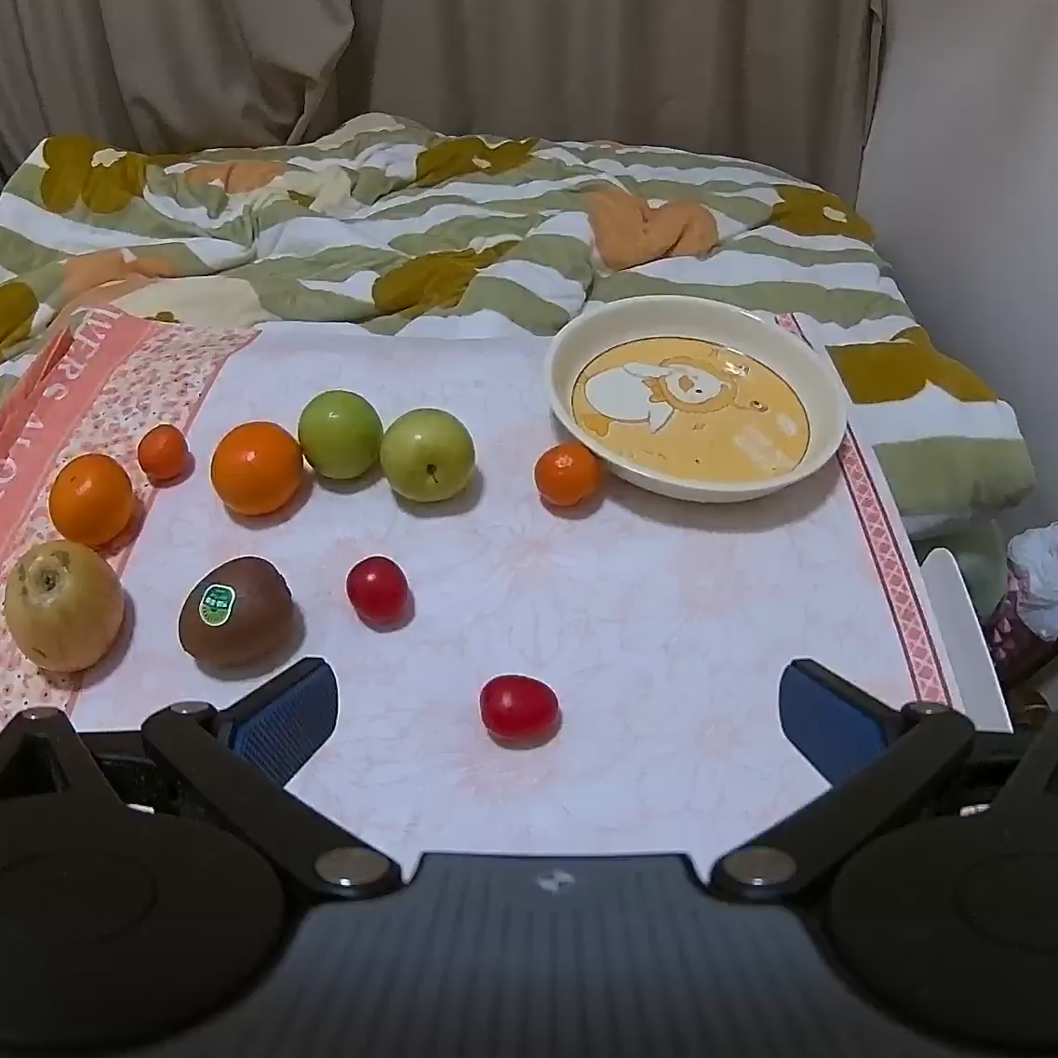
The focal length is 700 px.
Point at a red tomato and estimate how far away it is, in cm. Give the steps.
Pixel: (520, 707)
Edge pixels: (480, 708), (558, 708)
Span in pixels = 558 - 480 = 78 px
Real span: about 3.5 cm
Depth = focal length * real span / span in pixels = 700 * 3.5 / 78 = 31.4 cm
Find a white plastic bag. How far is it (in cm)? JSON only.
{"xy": [1057, 564], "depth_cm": 70.8}
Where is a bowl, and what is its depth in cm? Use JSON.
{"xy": [701, 400], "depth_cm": 46.8}
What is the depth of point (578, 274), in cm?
90.4
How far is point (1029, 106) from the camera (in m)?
0.710
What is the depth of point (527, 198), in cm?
108.8
